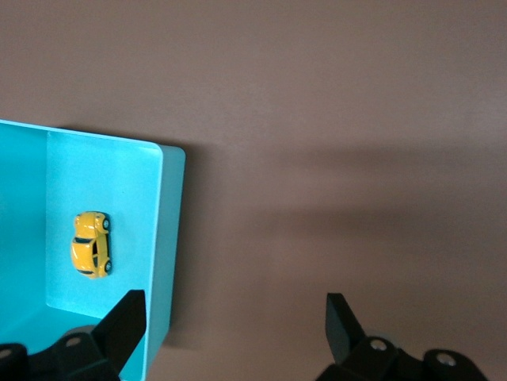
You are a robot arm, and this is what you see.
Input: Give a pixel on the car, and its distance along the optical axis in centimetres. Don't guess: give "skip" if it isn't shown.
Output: 93,244, 45.4 centimeters
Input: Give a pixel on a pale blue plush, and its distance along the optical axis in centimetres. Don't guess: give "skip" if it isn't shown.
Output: skip
